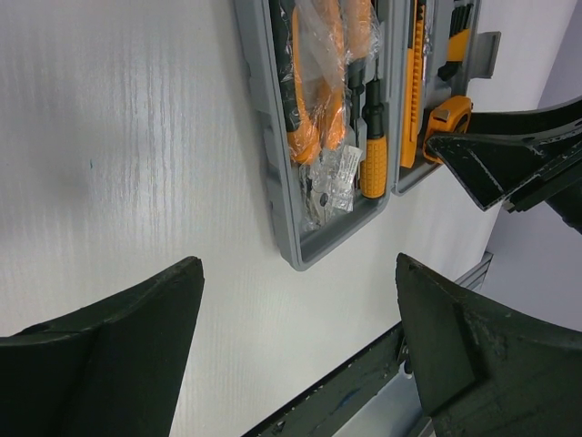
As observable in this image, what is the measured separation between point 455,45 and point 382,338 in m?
0.368

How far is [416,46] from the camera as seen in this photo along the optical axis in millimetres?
267

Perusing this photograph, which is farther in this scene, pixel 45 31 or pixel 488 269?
pixel 488 269

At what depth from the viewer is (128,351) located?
8.6cm

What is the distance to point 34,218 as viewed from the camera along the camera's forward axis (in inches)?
5.93

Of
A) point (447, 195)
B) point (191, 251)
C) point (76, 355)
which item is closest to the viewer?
point (76, 355)

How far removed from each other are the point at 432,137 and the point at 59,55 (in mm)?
279

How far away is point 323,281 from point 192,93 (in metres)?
0.210

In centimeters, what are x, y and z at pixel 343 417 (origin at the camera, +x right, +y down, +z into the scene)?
(6.5, 27.0, 48.1)

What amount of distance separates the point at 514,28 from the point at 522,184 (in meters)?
0.276

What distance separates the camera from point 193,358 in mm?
249

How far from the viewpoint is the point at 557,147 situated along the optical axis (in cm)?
25.6

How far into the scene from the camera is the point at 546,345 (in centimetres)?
6.0

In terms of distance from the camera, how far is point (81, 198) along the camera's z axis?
0.161 meters

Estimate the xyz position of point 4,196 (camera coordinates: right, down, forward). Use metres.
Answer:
(-0.117, -0.009, 0.140)

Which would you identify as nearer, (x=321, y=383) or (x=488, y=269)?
(x=321, y=383)

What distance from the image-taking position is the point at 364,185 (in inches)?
11.67

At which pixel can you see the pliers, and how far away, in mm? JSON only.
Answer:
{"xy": [334, 120], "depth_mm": 221}
